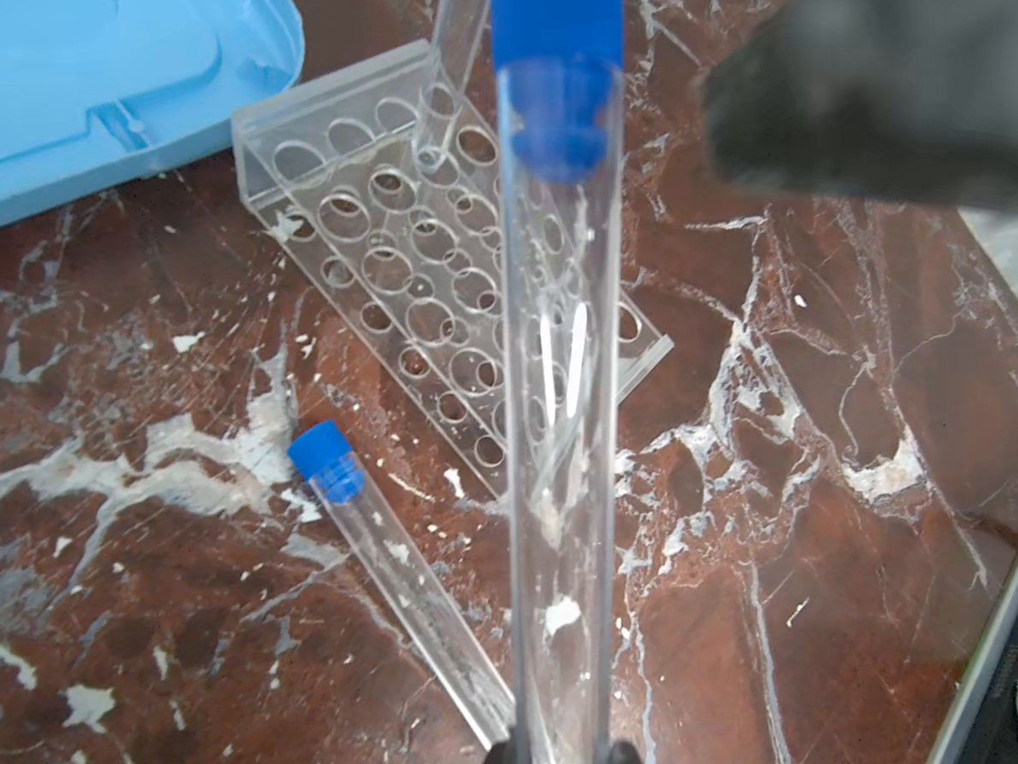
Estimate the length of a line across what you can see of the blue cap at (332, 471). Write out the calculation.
True size ~ 2.2 cm
Endpoints: (307, 431), (350, 499)
Size in the image = sqrt((350 - 307)**2 + (499 - 431)**2) = 80 px
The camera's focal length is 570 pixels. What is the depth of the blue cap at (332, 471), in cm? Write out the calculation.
Depth = focal length * true size / size in the image = 570 * 2.2 / 80 = 15.7 cm
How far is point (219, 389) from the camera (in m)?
0.174
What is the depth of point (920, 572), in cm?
28.0
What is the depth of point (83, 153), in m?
0.169
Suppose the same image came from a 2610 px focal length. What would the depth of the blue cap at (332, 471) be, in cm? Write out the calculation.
Depth = focal length * true size / size in the image = 2610 * 2.2 / 80 = 71.8 cm
